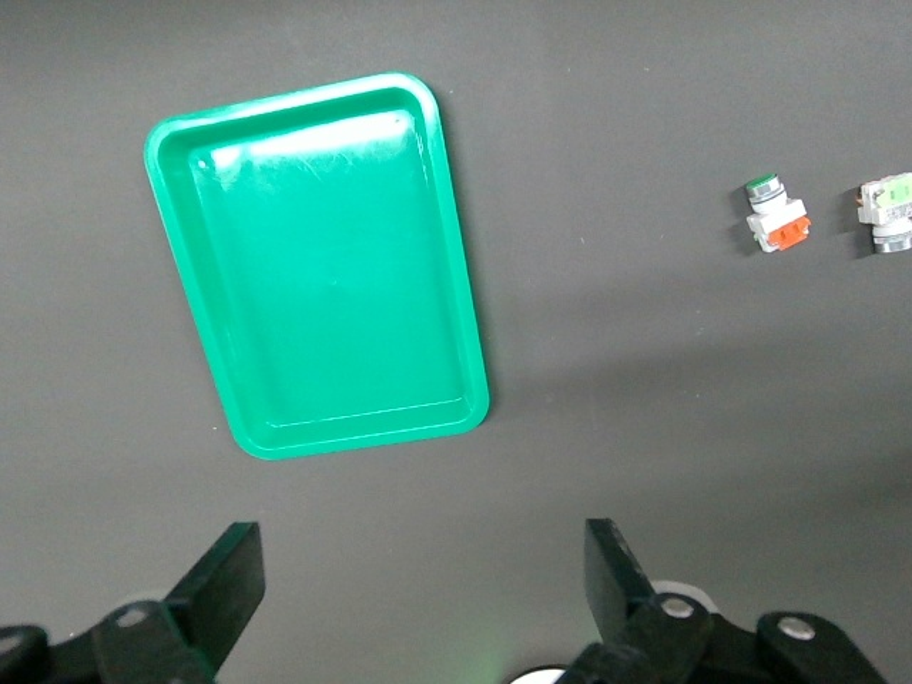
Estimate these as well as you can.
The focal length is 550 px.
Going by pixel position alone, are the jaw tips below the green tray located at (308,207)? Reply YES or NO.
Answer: YES.
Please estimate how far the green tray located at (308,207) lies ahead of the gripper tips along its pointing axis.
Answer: ~36.9 cm.
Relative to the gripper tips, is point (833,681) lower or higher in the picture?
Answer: Lower.
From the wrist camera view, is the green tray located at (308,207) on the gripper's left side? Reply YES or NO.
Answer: YES.
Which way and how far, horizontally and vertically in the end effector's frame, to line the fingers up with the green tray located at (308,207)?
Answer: Left by 13.3 cm; up by 16.3 cm.
